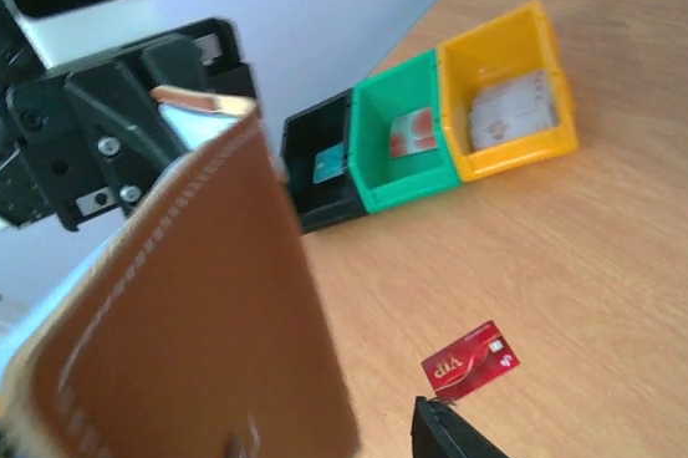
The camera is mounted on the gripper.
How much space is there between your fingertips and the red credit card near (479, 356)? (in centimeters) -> 42.1 cm
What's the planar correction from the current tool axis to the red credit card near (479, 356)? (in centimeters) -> 16.7 cm right; 22.5 cm down
